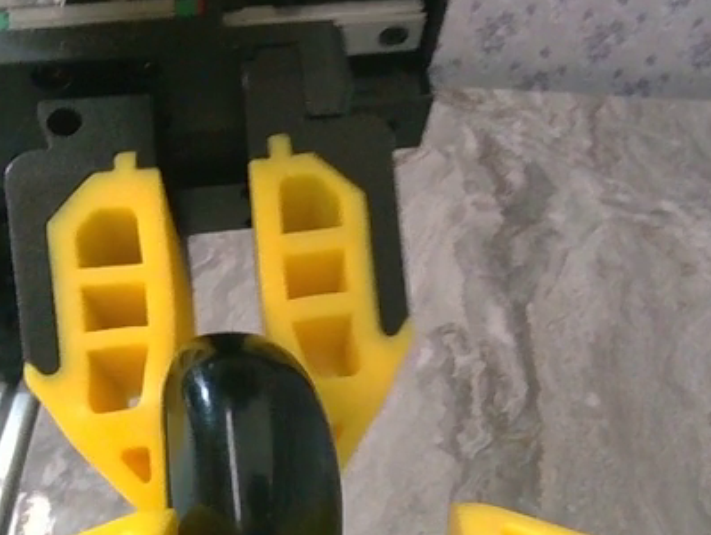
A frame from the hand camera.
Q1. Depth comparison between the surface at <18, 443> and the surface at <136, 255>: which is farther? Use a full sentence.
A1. Depth comparison of the surface at <18, 443> and the surface at <136, 255>: the farther is the surface at <18, 443>.

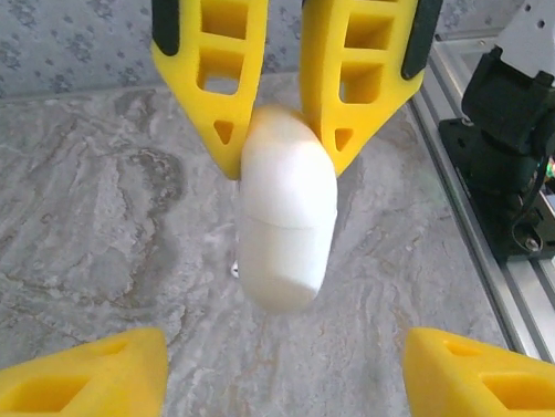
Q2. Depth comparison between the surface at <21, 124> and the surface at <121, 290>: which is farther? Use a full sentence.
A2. Depth comparison of the surface at <21, 124> and the surface at <121, 290>: the farther is the surface at <21, 124>.

